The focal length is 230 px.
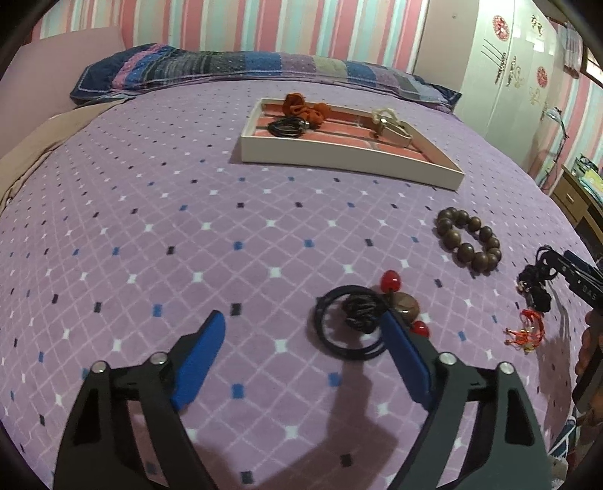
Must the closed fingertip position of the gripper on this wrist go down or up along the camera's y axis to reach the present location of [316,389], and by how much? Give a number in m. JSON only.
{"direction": "down", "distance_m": 0.042}

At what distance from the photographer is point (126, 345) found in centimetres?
10.3

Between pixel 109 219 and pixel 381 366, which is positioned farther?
pixel 109 219

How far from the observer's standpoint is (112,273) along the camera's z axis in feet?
0.43

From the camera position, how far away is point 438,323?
0.14 meters

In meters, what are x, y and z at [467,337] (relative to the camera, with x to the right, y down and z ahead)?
(0.129, 0.070, 0.136)

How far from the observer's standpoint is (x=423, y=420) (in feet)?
0.32

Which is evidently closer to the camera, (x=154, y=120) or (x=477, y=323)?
(x=477, y=323)

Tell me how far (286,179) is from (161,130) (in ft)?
0.99

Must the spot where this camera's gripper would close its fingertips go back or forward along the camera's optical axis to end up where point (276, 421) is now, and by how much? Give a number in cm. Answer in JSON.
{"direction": "back", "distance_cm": 3.6}

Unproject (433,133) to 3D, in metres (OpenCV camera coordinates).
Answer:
(0.405, -0.350, 0.566)

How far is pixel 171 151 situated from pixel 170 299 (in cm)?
24.4

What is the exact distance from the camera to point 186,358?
0.07 meters

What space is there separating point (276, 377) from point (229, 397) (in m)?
0.03

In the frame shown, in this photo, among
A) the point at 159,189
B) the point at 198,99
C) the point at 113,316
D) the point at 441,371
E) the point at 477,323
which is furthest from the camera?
the point at 198,99

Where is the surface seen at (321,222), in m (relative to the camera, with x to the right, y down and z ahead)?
(0.017, -0.021, 0.201)

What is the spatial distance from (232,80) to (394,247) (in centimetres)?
100.7

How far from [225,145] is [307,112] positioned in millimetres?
173

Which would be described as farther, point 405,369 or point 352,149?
point 352,149

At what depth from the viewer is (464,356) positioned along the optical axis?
126 mm

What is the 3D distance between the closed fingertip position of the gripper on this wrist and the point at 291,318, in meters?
0.01

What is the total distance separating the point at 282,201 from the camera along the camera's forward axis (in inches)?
8.51

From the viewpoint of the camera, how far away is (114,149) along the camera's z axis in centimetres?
27.9

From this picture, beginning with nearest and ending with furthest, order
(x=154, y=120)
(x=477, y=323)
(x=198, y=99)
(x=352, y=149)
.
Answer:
(x=477, y=323) < (x=352, y=149) < (x=154, y=120) < (x=198, y=99)

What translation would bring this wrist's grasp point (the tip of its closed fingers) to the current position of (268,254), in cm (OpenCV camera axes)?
(-2.4, -3.0, 3.7)

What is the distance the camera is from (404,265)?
0.18 metres

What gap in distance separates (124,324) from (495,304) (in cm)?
30.3
